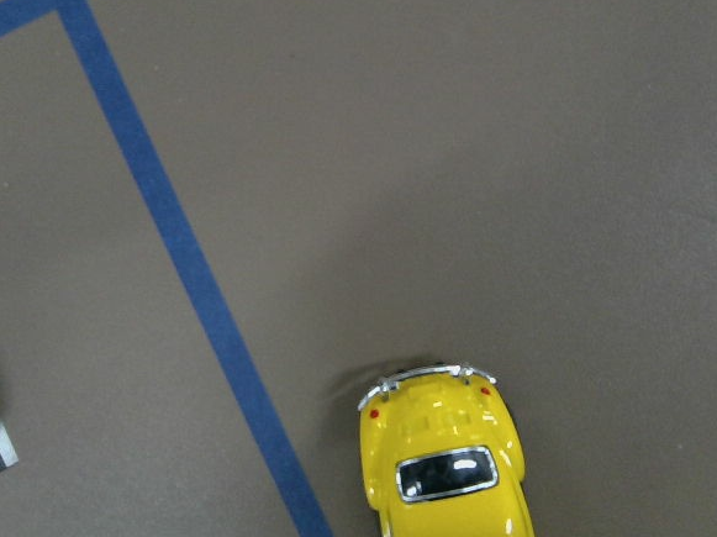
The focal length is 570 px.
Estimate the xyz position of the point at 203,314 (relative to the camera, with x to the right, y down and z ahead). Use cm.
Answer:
(-5.1, 1.5, 18.7)

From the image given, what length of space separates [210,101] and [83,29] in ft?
0.159

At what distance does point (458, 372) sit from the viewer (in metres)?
0.177

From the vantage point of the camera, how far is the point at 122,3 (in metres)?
0.183

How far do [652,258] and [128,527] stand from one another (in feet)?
0.629

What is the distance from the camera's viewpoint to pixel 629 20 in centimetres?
17.6

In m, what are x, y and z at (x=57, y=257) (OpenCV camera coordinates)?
(-0.100, -0.004, 0.187)

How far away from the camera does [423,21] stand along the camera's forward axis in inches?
7.05

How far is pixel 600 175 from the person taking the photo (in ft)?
0.589

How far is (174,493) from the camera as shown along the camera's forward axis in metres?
0.189

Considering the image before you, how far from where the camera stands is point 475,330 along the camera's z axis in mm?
183

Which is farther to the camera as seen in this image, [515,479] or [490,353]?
[490,353]

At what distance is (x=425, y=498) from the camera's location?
153 millimetres

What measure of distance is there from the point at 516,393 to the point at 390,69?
0.111 m

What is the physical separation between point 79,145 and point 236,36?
63mm

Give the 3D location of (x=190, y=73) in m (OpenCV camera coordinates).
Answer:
(-0.054, -0.063, 0.183)

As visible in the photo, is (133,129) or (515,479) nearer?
(515,479)

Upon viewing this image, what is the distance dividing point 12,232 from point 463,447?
0.159 m

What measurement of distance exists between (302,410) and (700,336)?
12.9 cm

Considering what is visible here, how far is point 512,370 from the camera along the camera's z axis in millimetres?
184
